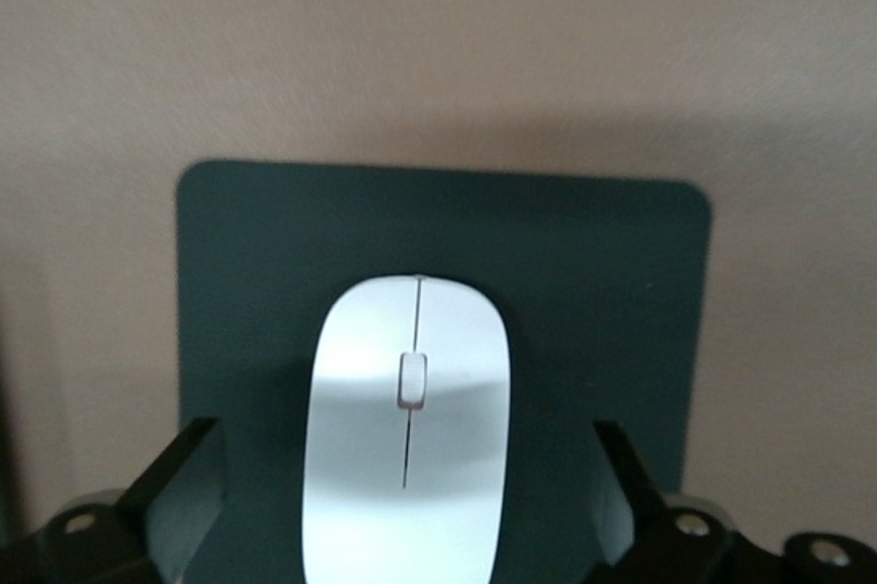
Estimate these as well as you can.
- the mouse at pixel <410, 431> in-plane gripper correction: Right: 0.1 centimeters, up: 0.3 centimeters.
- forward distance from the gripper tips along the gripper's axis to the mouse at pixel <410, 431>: 0.9 centimeters.
